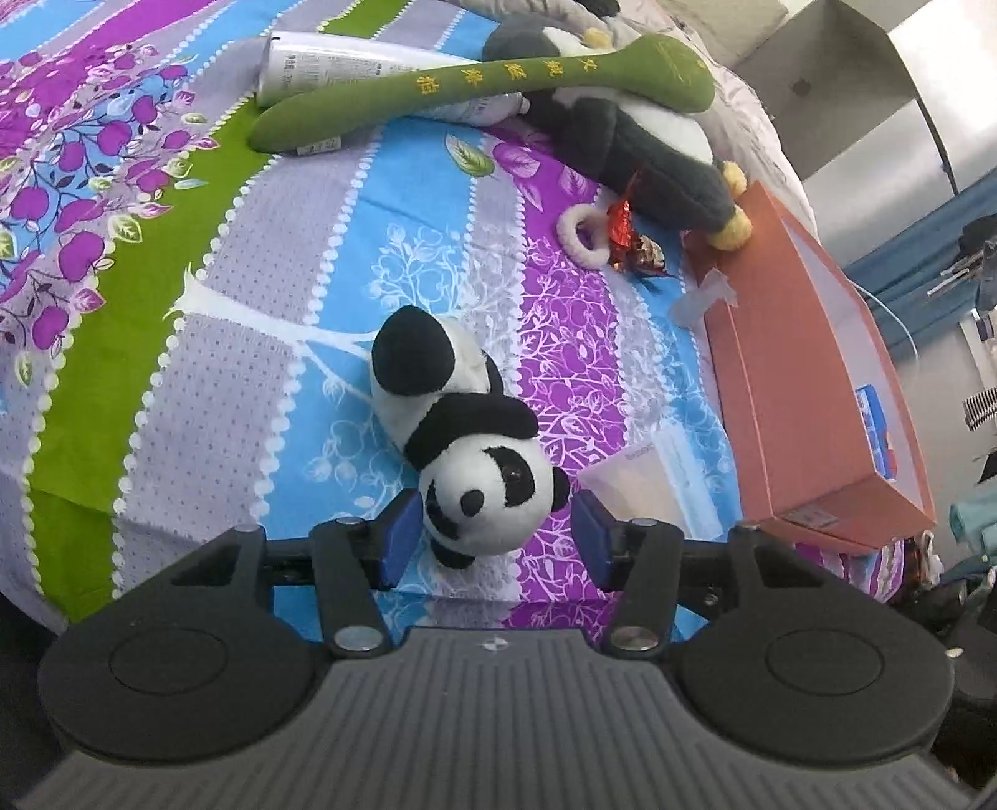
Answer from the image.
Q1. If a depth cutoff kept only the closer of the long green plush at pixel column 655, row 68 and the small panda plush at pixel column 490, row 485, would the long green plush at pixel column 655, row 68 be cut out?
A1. yes

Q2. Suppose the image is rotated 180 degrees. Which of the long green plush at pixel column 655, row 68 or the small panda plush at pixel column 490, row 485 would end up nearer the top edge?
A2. the small panda plush

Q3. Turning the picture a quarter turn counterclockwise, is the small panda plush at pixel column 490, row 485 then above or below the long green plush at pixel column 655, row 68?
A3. below

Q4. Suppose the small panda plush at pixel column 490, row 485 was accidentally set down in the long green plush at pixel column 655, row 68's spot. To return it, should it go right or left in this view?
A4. left

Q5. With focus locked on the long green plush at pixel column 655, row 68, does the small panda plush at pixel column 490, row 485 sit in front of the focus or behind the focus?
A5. in front of the focus

